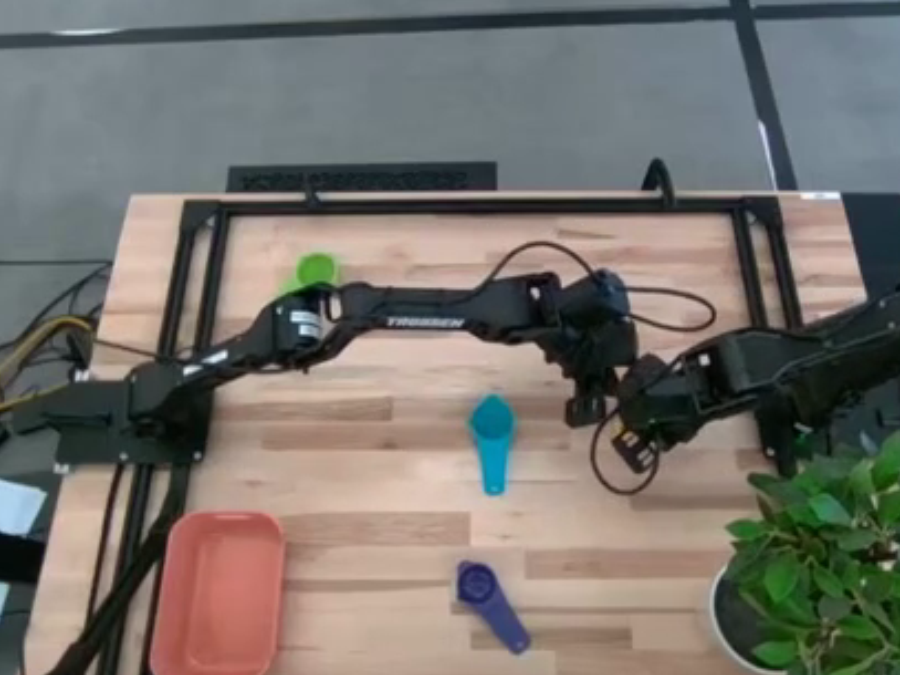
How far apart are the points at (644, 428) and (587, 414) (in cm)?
7.9
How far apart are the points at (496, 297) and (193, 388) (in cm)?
39.4
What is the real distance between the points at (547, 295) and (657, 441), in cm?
24.5
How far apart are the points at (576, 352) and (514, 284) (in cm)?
13.6
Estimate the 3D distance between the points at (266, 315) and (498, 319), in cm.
27.1
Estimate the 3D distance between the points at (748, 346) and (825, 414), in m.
0.228
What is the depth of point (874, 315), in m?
0.694
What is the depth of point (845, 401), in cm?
87.5
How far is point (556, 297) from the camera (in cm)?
86.1
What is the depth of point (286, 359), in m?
0.792
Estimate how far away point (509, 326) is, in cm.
81.5
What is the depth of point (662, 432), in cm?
90.0
